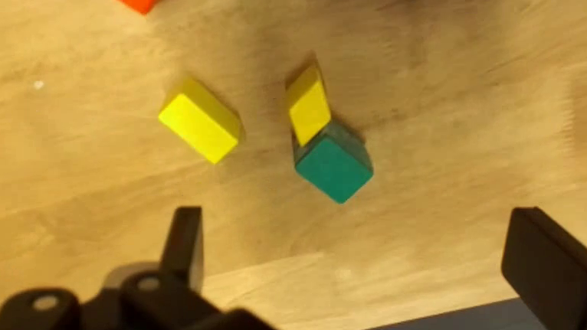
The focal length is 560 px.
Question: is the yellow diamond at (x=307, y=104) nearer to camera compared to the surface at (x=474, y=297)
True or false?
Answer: True.

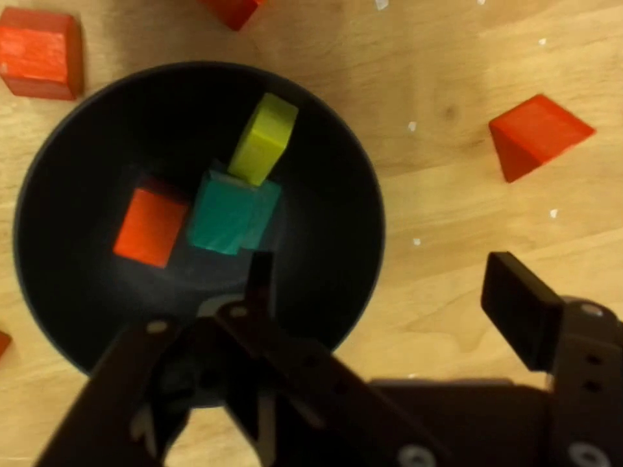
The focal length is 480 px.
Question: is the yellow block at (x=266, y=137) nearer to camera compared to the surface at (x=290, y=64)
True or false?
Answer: True.

